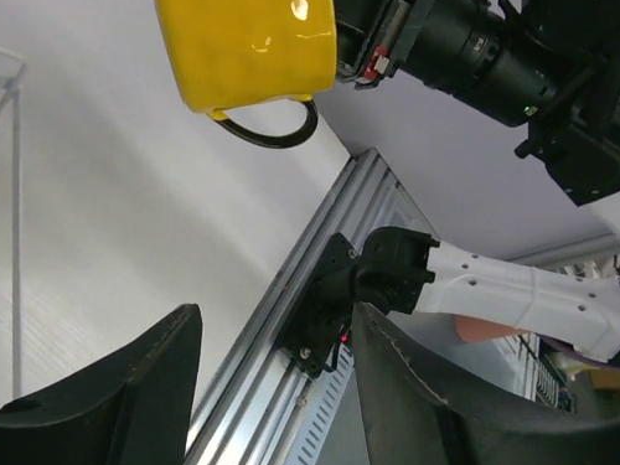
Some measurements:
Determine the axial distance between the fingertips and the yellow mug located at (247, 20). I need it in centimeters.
15.4

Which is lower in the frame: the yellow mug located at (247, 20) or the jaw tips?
the jaw tips

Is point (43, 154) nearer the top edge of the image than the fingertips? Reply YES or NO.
YES

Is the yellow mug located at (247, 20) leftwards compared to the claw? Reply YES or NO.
YES

